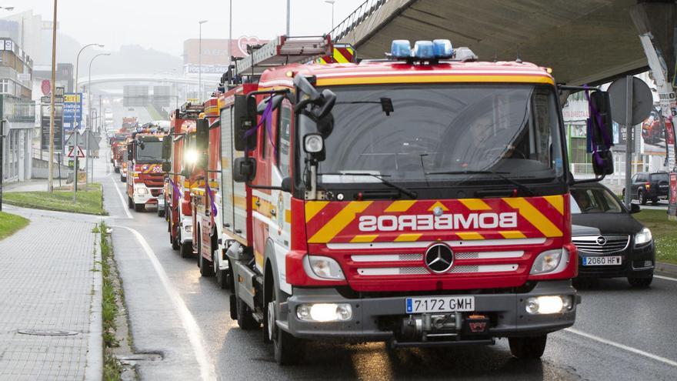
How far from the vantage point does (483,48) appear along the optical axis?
148 feet

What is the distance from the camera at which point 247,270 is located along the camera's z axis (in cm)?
1105

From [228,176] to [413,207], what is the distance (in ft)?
15.9

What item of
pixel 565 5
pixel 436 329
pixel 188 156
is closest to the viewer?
pixel 436 329

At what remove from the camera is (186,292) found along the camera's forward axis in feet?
52.8

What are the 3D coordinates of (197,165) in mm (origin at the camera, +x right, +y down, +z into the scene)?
(-2253, -405, 18344)

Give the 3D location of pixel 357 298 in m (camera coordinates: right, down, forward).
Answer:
(0.14, 0.79, 8.44)

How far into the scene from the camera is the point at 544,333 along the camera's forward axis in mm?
8648

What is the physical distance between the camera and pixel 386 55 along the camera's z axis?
9.38 meters

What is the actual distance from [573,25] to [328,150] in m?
29.3

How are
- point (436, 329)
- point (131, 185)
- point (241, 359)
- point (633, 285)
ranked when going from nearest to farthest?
point (436, 329) < point (241, 359) < point (633, 285) < point (131, 185)

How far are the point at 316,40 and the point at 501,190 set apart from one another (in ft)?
16.4

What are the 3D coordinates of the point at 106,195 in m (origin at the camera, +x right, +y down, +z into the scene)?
(-12.35, 0.29, 61.19)

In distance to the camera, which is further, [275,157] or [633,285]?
[633,285]

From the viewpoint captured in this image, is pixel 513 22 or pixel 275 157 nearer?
pixel 275 157

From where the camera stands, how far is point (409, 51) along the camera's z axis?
8945mm

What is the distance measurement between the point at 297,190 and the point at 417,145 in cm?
95

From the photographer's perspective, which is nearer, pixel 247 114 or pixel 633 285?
pixel 247 114

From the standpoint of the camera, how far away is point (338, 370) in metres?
9.34

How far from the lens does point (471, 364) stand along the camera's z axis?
31.4ft

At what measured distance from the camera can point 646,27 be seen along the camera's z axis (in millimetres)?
31188

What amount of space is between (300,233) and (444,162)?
118 cm

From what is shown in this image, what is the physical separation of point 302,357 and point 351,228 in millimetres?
1661
